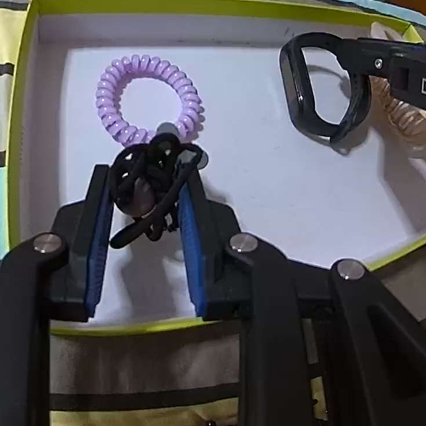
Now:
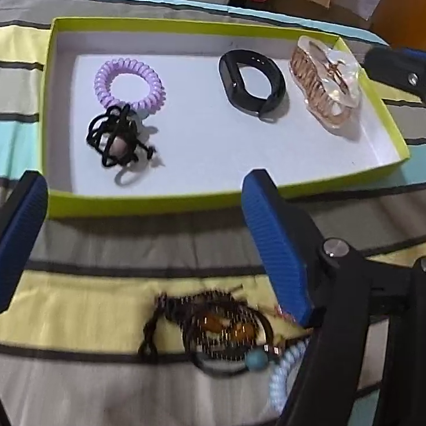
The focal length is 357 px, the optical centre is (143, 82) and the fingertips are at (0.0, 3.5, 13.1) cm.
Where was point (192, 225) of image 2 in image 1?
[249, 320]
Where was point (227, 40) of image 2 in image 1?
[279, 26]
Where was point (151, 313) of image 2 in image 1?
out of view
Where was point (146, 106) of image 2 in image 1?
[176, 133]
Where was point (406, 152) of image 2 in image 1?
out of view
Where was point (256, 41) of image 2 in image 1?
[315, 26]
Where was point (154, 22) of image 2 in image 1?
out of view
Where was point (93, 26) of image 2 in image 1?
[93, 7]
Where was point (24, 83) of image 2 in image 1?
out of view
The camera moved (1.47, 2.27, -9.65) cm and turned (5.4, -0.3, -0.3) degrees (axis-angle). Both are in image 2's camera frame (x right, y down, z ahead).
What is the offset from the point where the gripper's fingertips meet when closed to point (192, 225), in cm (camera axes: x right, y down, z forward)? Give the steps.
In image 1: (249, 320)
Lens distortion: too large to triangulate
Depth by eye: about 20.8 cm
Right of the camera: about 3.0 cm
Down from the camera: about 8.9 cm
Offset = (right, down, depth) - fingertips = (3.0, 8.9, 20.8) - (0.0, 3.5, 13.1) = (3.0, 5.4, 7.7) cm
If I closed now, would that point be between the fingertips? no
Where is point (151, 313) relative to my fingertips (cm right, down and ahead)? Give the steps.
In image 1: out of view, so can't triangulate
Depth by eye: about 16.7 cm
Right of the camera: about 0.4 cm
Down from the camera: about 12.7 cm
Offset = (right, down, depth) - fingertips = (0.4, 12.7, 16.7) - (0.0, 3.5, 13.1) = (0.4, 9.2, 3.6) cm
If I closed now, would that point be between the fingertips? no
